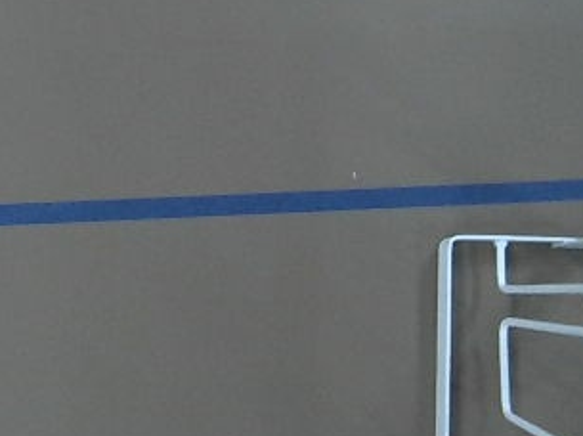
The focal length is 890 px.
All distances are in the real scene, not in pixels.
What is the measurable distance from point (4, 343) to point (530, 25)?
30.2cm

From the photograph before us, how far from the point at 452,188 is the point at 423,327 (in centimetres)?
7.0

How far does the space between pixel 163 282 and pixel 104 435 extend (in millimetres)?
75

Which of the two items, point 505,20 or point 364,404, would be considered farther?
point 505,20

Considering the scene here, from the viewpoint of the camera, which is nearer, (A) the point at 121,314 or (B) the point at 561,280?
(A) the point at 121,314

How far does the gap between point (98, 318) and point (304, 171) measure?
0.398ft

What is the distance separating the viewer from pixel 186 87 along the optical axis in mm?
429

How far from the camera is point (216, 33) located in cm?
43.4

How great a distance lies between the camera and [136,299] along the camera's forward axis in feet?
1.363

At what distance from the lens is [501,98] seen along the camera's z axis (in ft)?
1.481

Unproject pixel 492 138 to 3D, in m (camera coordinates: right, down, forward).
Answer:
(0.099, -0.039, 0.448)

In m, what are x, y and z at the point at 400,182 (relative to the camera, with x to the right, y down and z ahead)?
(0.053, -0.017, 0.439)

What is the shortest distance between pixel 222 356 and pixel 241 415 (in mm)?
29

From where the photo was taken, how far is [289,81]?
1.433ft

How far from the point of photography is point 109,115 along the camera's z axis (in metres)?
0.422

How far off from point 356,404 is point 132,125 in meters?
0.170

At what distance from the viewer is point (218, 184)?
0.427m

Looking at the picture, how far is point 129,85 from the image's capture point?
1.395 ft

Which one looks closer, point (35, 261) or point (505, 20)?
point (35, 261)

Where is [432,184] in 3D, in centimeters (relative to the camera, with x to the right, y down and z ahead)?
(6.9, -1.7, 44.2)

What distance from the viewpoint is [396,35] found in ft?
1.466
